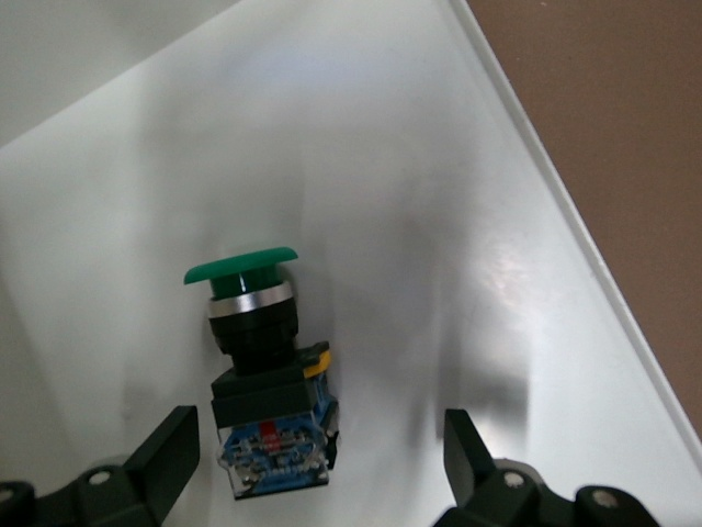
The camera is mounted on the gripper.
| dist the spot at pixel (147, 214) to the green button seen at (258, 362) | 0.083 m |
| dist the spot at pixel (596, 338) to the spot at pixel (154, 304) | 0.174 m |
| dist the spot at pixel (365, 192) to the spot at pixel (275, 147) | 0.041 m |
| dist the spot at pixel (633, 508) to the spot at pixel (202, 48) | 0.206 m |
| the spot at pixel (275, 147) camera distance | 0.170 m |
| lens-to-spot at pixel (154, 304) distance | 0.176 m |
